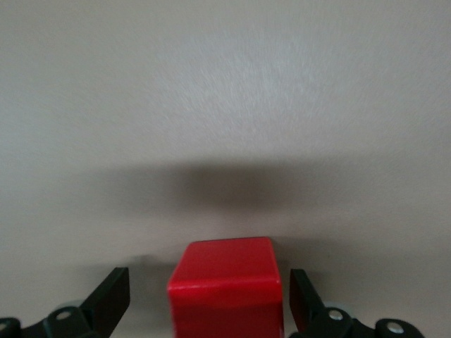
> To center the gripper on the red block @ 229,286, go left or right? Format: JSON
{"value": "right"}
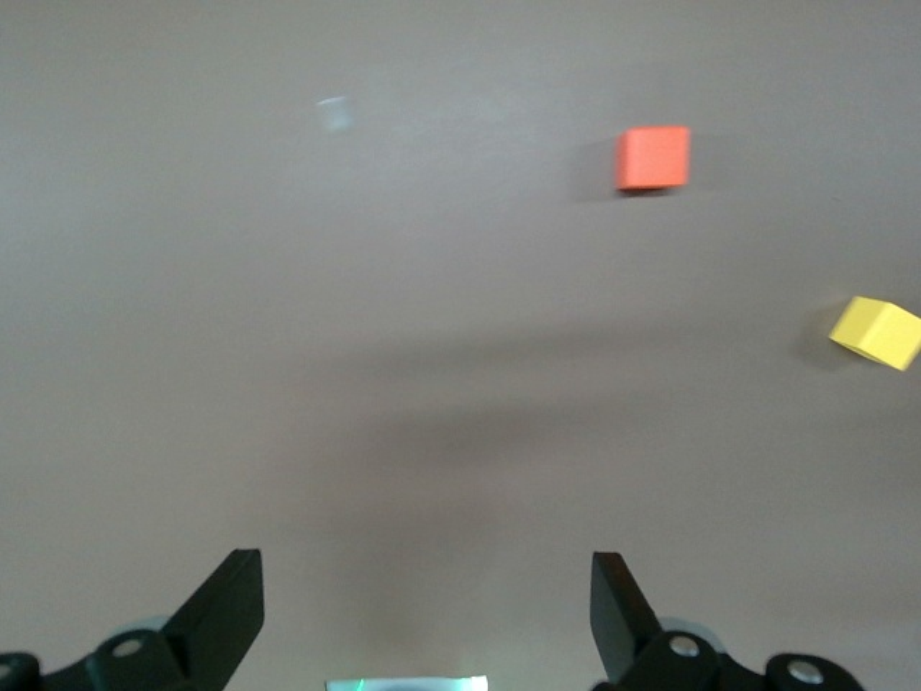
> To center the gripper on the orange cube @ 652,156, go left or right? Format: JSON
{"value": "right"}
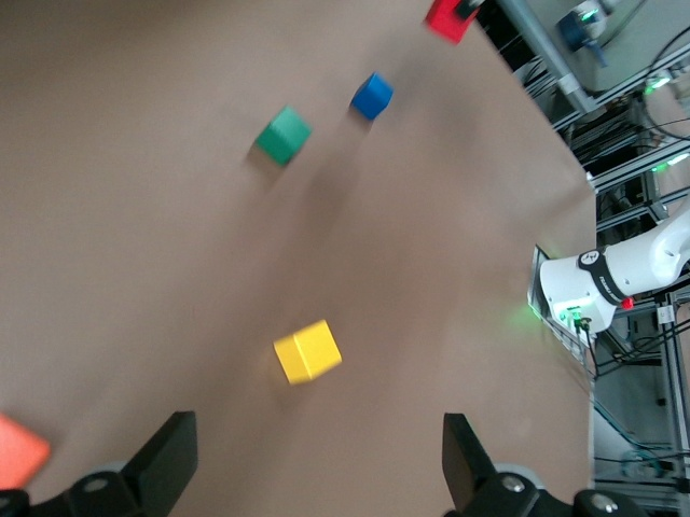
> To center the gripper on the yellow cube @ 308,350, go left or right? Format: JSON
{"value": "left"}
